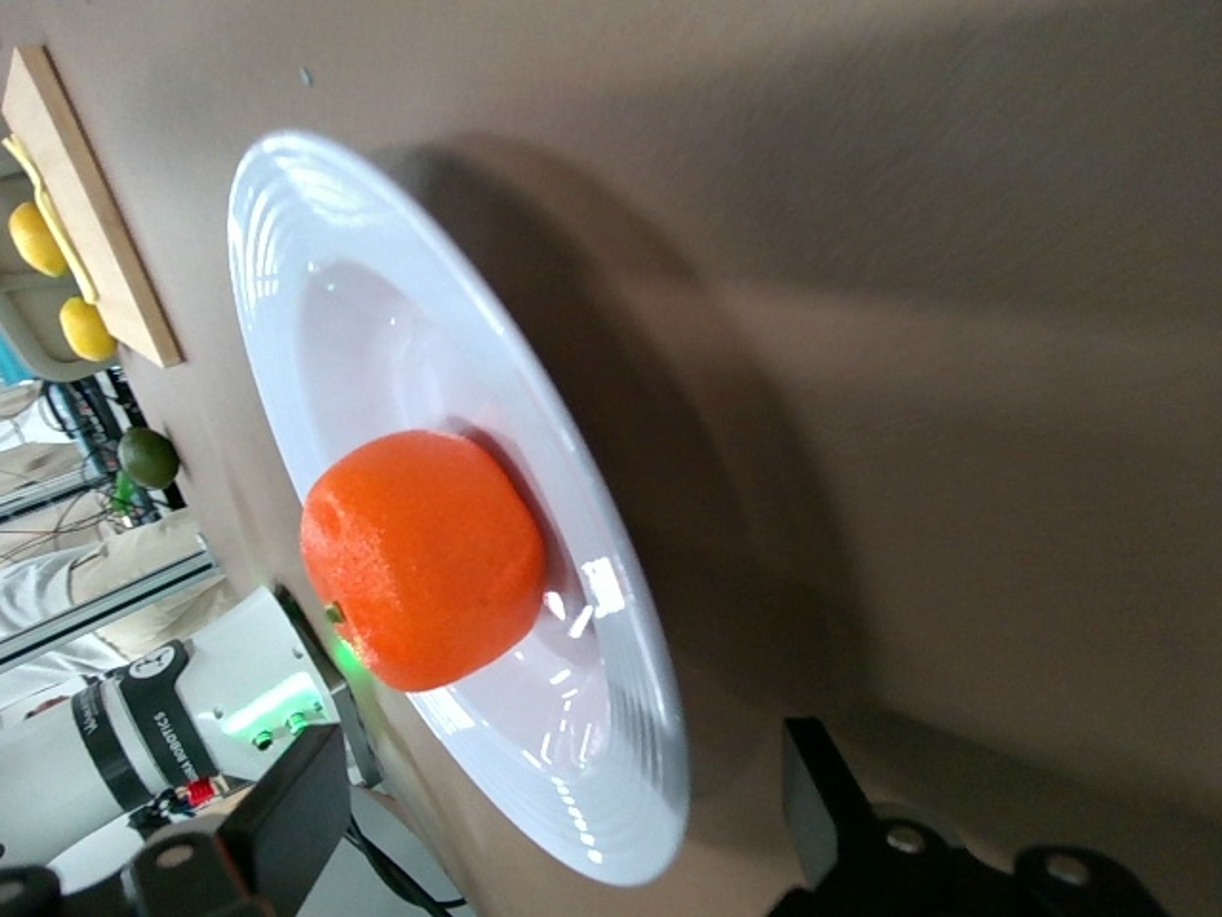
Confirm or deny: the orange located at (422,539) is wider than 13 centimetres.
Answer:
No.
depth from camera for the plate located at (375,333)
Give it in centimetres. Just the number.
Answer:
22.5
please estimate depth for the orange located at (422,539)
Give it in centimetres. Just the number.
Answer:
19.0
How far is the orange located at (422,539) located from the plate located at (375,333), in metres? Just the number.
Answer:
0.073
